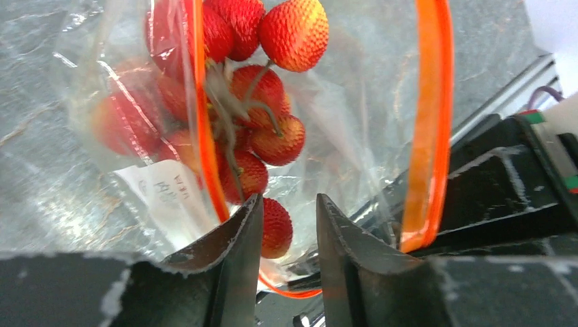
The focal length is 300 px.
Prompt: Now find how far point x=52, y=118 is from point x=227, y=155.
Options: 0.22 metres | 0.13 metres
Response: 0.13 metres

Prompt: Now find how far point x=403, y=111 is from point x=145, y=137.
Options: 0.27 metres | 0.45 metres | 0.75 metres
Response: 0.27 metres

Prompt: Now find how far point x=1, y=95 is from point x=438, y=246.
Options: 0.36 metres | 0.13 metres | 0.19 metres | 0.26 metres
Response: 0.26 metres

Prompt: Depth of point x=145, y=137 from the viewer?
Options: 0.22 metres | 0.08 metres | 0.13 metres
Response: 0.22 metres

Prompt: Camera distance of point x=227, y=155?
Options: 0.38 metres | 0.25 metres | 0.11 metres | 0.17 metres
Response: 0.17 metres

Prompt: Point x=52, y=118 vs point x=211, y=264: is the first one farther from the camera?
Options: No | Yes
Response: Yes

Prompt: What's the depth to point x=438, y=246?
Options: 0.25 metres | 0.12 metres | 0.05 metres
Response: 0.12 metres

